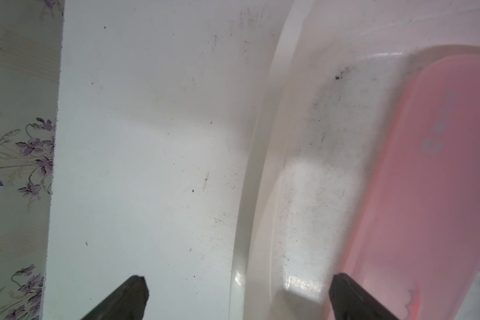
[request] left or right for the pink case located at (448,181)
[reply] right
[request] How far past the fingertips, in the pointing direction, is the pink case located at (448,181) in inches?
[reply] 2.5 in
